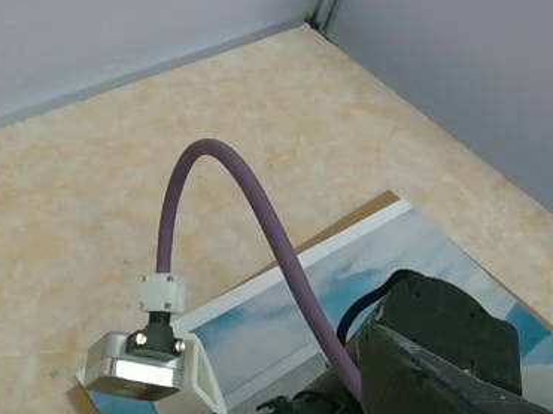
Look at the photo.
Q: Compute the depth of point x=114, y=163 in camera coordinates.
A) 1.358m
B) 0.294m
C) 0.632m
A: C)
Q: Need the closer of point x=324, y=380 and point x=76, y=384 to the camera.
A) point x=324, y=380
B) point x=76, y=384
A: A)
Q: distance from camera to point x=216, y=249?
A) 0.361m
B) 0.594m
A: B)
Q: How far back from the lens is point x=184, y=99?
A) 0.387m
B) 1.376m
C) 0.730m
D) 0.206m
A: C)
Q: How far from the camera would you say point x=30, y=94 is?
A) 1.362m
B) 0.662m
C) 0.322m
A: B)
